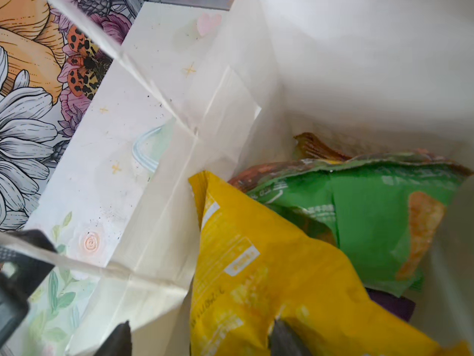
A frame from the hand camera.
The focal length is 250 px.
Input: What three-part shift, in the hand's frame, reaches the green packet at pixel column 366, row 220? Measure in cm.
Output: 7.7 centimeters right / 2.5 centimeters up / 3.5 centimeters forward.
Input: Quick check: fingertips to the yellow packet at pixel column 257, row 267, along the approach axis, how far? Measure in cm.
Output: 1.4 centimeters.
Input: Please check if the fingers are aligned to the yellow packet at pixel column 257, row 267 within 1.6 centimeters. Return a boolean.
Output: False
